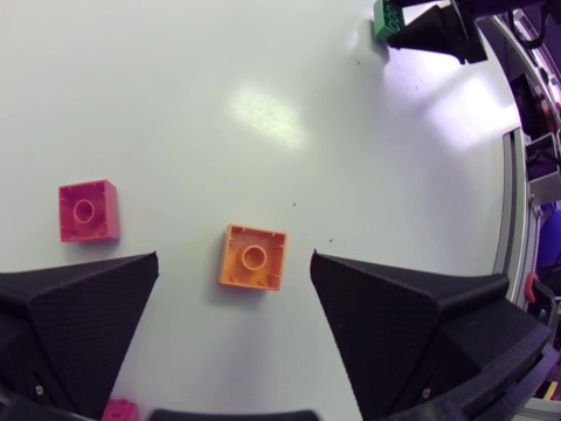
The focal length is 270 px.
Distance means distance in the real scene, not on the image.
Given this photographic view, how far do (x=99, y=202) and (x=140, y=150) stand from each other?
4.5cm

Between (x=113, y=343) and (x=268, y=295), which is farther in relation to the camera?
(x=268, y=295)

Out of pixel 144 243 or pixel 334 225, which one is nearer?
pixel 144 243

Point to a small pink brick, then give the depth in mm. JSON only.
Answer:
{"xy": [89, 211], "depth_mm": 119}

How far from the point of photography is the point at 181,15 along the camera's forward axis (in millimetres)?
168

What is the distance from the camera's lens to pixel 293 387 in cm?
15.3

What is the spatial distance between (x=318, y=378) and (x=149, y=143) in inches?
7.70

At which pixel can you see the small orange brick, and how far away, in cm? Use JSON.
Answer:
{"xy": [253, 257], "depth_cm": 13.9}

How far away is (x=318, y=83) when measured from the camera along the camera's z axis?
192mm

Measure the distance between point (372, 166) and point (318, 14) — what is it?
0.161m

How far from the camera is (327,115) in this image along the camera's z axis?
189 mm

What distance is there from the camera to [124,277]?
0.257ft

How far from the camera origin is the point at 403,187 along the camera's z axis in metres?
0.201

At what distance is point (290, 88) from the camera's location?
0.602 ft

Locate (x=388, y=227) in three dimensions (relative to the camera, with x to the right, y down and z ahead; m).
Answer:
(0.083, 0.014, 0.191)

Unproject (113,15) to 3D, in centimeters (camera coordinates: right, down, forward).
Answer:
(-13.7, -17.0, 15.0)

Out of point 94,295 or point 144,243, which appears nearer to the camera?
point 94,295

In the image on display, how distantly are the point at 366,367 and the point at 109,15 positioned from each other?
11.46 inches

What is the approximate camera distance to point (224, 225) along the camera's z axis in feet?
0.511
